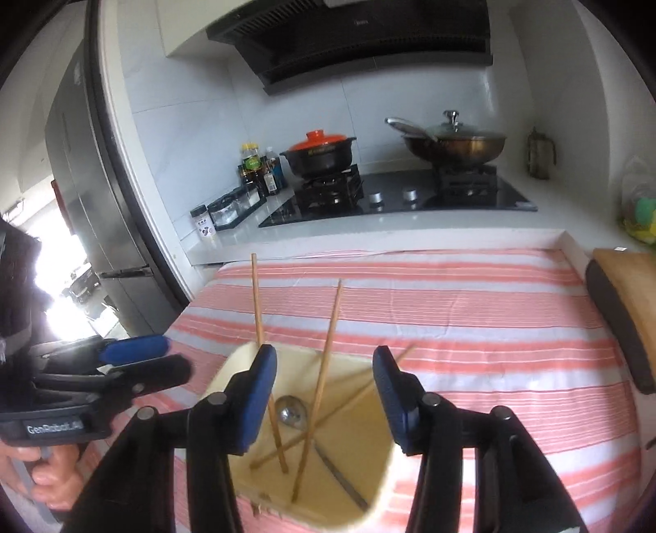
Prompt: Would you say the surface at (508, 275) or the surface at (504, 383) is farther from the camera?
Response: The surface at (508, 275) sits farther back.

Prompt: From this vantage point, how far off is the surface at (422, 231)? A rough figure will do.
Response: I'd say 0.47 metres.

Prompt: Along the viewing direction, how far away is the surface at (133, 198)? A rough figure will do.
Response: Somewhere near 0.56 metres.

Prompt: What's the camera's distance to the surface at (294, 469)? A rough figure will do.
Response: Roughly 0.22 metres from the viewpoint.

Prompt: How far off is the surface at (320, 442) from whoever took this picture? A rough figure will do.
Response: About 0.24 metres from the camera.

